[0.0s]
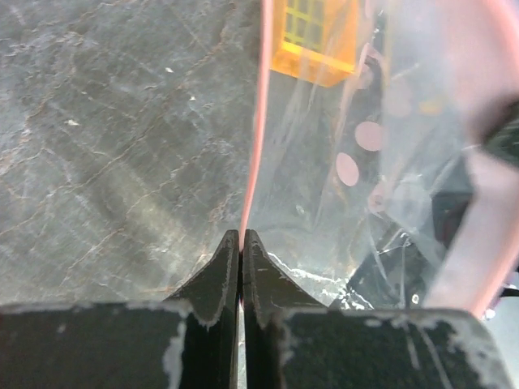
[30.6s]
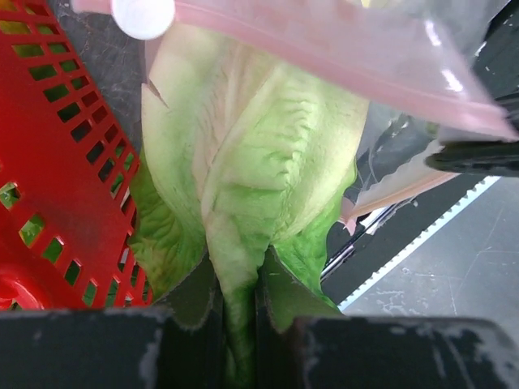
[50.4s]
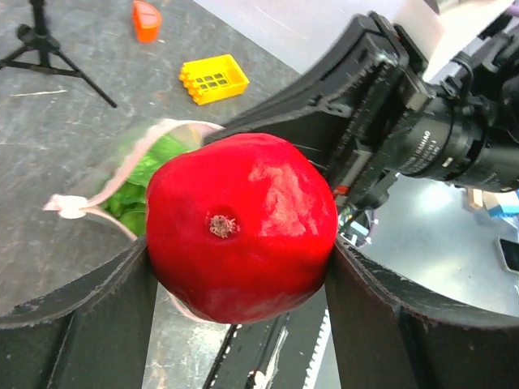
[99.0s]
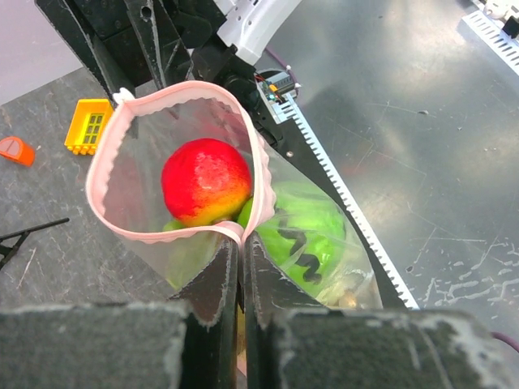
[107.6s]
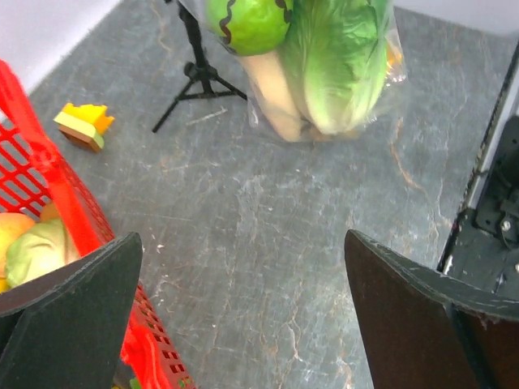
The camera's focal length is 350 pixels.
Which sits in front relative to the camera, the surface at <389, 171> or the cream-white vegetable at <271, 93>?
Comparing how far the surface at <389, 171> and the cream-white vegetable at <271, 93> are from the camera, the nearer is the cream-white vegetable at <271, 93>.

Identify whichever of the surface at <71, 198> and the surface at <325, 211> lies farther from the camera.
Between the surface at <71, 198> and the surface at <325, 211>, the one lying at greater depth is the surface at <325, 211>.

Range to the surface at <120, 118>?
The surface at <120, 118> has a depth from the camera of 568mm.

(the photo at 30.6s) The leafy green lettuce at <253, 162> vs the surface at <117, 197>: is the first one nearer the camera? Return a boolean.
true

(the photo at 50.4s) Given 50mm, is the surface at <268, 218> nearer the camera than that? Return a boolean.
false

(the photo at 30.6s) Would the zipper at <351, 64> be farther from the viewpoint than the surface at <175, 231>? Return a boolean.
false

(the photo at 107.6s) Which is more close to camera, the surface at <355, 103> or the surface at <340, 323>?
Between the surface at <355, 103> and the surface at <340, 323>, the one that comes first in depth is the surface at <355, 103>.

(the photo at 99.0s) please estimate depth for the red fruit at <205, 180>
The range from the camera to the red fruit at <205, 180> is 169mm.

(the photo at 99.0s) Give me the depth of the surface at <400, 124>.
Looking through the camera, the surface at <400, 124> is about 571mm away.

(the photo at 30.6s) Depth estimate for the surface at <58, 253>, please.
The surface at <58, 253> has a depth from the camera of 180mm.

